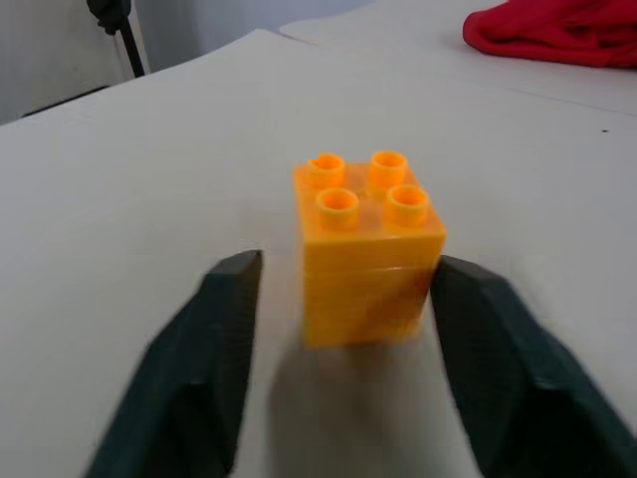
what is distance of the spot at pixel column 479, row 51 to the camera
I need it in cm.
It's about 32.6 cm away.
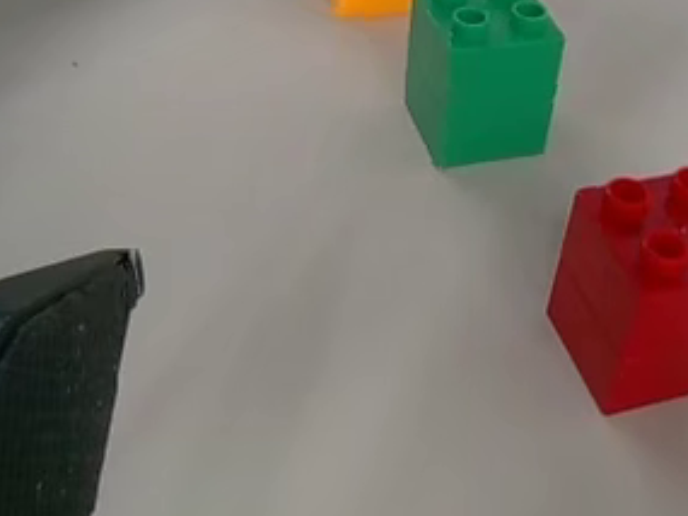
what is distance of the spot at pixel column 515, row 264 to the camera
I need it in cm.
It's about 22.7 cm away.
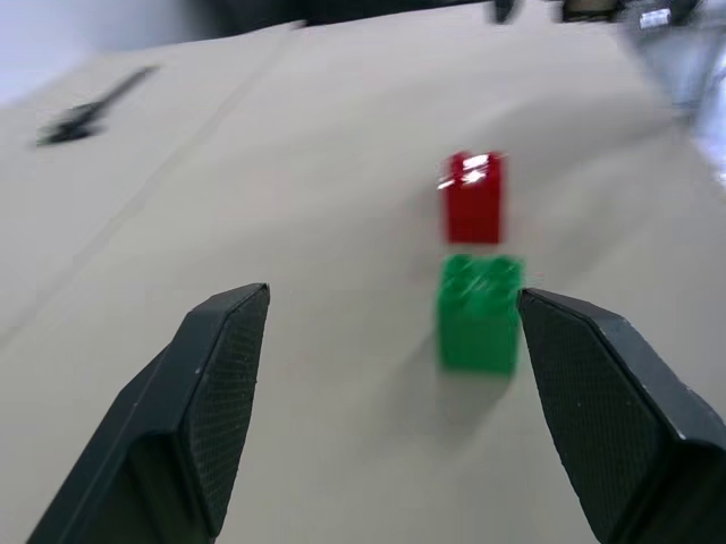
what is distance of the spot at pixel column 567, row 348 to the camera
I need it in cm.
It's about 8.0 cm away.
